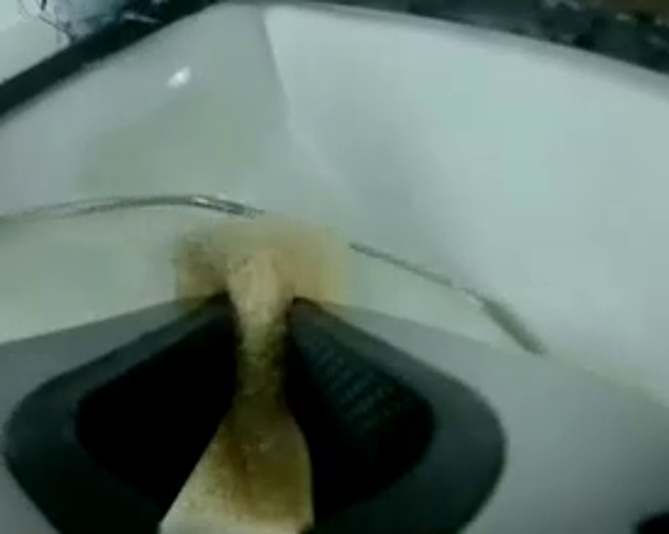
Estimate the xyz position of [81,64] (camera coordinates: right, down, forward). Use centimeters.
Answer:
(-11.3, -8.3, 12.3)

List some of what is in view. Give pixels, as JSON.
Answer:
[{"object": "tan sponge", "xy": [245, 449]}]

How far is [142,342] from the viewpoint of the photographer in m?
0.081

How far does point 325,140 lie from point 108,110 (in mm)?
110

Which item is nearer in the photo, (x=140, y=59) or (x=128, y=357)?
(x=128, y=357)

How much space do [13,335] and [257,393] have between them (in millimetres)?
120

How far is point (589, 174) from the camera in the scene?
0.100 m

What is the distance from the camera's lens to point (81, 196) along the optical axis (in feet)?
0.485

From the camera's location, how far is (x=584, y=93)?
0.086 m

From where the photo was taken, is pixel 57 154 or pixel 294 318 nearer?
pixel 294 318

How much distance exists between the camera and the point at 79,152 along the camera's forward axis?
5.53 inches

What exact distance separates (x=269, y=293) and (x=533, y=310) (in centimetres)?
10.1

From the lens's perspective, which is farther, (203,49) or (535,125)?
(203,49)

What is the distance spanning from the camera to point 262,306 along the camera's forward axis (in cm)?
11.6

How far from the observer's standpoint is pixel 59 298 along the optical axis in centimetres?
15.0

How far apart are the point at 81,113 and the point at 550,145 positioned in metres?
0.186

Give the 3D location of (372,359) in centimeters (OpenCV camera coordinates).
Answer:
(0.9, 2.1, 8.9)

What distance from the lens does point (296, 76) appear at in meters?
0.170
